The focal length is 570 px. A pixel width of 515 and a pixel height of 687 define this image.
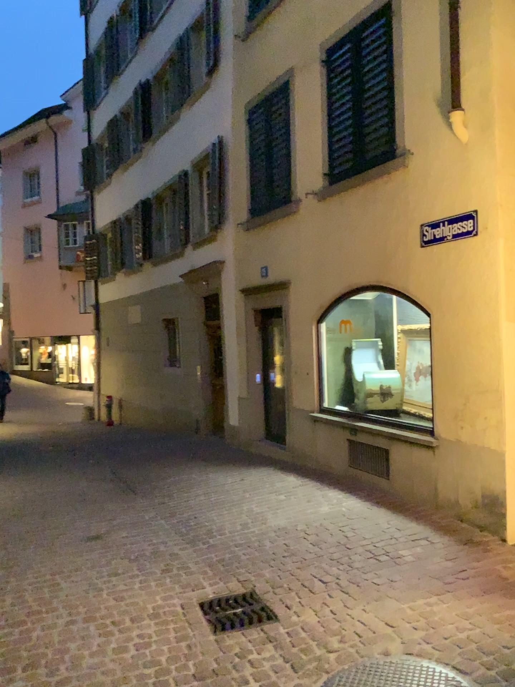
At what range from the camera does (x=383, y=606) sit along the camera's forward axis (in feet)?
10.8

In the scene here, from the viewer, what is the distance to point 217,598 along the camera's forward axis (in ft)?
11.7

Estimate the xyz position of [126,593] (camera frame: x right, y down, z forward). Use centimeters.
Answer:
(-84, 166, 368)

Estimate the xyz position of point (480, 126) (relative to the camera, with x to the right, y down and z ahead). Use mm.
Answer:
(1776, -1664, 4508)

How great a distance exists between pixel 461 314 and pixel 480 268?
1.30 ft

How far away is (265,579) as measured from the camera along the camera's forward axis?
3.81 metres

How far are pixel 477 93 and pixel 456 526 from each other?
3.48 m

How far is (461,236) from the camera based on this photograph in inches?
183

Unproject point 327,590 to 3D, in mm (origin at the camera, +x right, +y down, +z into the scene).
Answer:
(445, 1595, 3564)

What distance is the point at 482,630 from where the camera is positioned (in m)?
2.96

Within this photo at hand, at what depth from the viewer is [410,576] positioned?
12.1 ft

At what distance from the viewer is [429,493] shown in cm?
493

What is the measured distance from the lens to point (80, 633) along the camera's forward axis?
10.4 feet

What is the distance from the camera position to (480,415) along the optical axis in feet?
15.1
